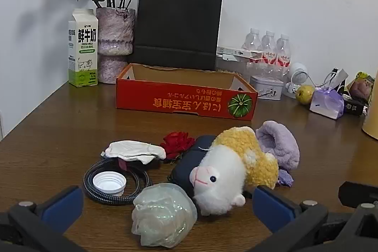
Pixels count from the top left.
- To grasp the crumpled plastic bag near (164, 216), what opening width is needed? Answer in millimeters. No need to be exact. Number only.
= 61
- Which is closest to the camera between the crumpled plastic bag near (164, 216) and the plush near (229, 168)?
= crumpled plastic bag
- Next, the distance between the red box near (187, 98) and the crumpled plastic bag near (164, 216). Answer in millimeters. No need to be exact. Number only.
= 405
